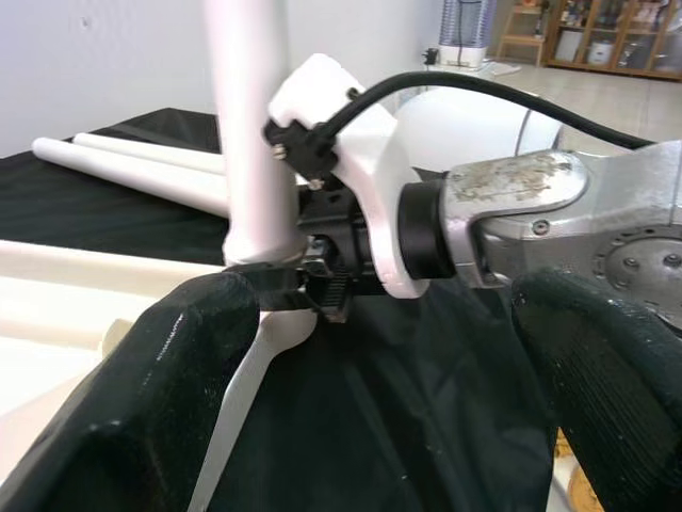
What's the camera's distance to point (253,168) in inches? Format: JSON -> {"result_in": 7.9}
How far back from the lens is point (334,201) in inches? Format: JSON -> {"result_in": 7.8}
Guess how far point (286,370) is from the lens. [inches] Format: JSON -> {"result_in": 9.3}
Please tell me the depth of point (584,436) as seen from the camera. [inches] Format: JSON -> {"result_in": 2.9}
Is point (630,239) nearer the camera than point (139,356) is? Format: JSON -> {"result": false}
